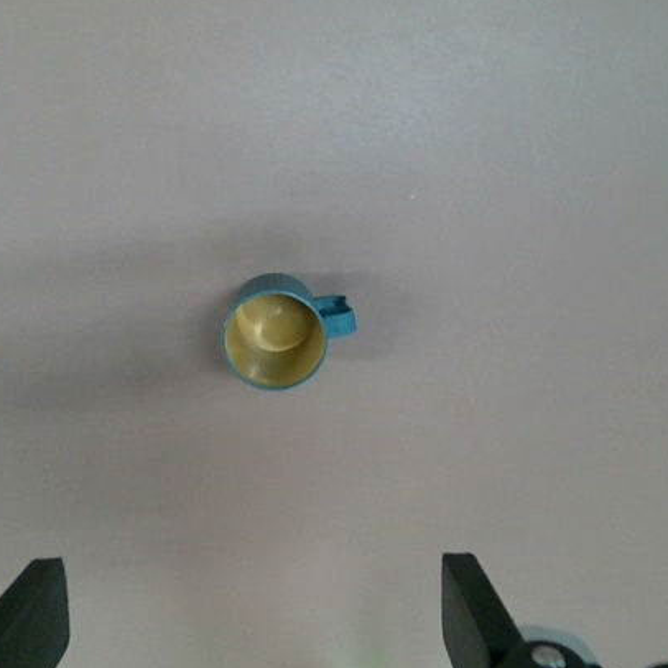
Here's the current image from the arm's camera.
**Question:** As seen by the hand camera, should the hand move up or down to line up on the cup @ (280, 328)?
**Answer:** Up.

**Question:** what's the forward distance to the cup @ (280, 328) from the fingertips along the gripper's axis
Measure in centimeters.
**Answer:** 40.5 centimetres.

